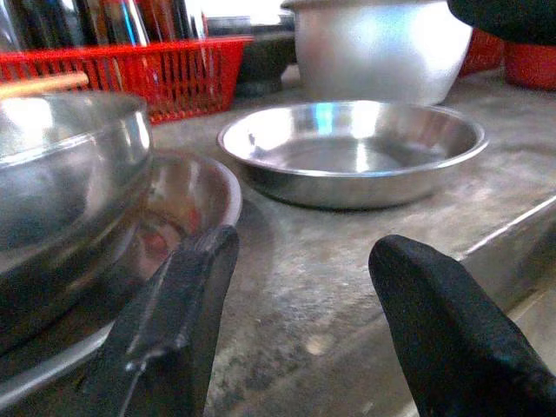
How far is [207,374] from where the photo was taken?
0.244 feet

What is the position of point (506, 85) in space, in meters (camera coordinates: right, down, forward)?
(0.356, -0.192, 0.547)

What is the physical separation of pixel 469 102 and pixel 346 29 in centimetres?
19.6

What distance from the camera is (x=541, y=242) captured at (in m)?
0.218

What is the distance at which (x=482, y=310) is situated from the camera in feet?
0.211

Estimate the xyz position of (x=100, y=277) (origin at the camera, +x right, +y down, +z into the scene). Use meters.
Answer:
(-0.065, 0.025, 0.127)

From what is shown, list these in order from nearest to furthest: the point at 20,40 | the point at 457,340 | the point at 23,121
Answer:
the point at 457,340 < the point at 23,121 < the point at 20,40

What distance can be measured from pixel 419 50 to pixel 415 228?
27.1 centimetres

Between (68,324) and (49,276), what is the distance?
35 millimetres

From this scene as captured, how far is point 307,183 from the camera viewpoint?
0.598 ft

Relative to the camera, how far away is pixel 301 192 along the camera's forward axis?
191 mm

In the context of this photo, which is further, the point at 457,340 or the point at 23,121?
the point at 23,121

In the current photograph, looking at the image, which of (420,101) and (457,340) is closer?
(457,340)

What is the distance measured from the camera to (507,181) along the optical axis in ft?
0.746

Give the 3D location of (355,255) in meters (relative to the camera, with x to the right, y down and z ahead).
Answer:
(0.035, 0.022, 0.161)

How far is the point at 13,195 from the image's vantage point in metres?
0.079

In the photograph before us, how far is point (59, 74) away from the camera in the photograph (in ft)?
1.081

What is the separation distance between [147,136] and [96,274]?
51 mm

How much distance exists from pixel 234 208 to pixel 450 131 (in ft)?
0.610

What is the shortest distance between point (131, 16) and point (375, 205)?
35.5 centimetres

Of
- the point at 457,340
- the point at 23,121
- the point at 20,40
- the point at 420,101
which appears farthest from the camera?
the point at 420,101

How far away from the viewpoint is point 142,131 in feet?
0.397

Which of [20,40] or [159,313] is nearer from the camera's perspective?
[159,313]
